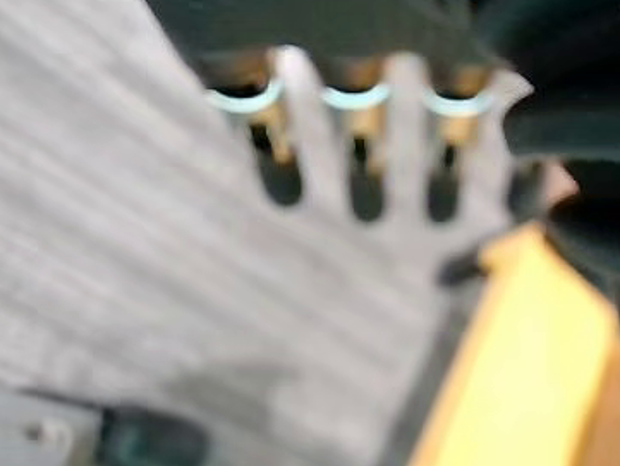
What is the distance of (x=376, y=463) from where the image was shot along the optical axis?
1.991ft

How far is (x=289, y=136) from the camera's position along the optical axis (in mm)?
152

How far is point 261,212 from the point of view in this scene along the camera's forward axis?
0.649 meters

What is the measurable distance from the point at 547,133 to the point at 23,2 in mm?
667

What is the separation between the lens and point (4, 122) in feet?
1.842

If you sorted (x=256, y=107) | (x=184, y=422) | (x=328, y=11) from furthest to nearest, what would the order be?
(x=184, y=422), (x=256, y=107), (x=328, y=11)

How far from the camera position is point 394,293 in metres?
0.691

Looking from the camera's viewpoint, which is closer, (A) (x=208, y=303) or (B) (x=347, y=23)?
(B) (x=347, y=23)

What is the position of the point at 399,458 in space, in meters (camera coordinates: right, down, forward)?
(0.112, 0.284, 0.615)

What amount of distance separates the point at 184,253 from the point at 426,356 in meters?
0.335

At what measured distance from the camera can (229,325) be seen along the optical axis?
0.602 metres

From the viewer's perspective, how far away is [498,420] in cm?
45.4

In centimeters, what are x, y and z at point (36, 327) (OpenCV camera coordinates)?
(-25.2, 9.1, 51.7)

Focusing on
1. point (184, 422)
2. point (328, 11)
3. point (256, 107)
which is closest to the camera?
point (328, 11)

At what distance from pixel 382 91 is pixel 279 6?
0.053m

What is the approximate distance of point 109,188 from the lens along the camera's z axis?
1.925ft

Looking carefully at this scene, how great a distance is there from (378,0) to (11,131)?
561 millimetres

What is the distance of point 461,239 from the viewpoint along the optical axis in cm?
76.0

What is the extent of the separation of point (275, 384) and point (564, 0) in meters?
0.585

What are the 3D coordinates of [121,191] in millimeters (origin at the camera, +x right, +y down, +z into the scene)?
(-194, -39, 592)

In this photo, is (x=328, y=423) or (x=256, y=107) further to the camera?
(x=328, y=423)

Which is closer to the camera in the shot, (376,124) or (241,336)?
(376,124)
